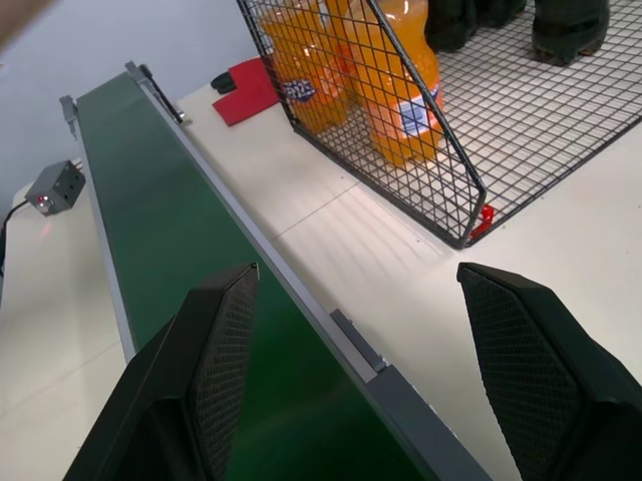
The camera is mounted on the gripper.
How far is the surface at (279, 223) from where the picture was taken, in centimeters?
34.8 centimeters.

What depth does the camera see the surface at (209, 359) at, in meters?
0.065 meters.

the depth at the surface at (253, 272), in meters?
0.100 meters.

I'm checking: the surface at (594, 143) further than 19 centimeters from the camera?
Yes.

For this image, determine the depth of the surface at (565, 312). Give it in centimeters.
7.2 centimeters.

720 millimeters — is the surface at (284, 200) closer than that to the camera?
Yes.

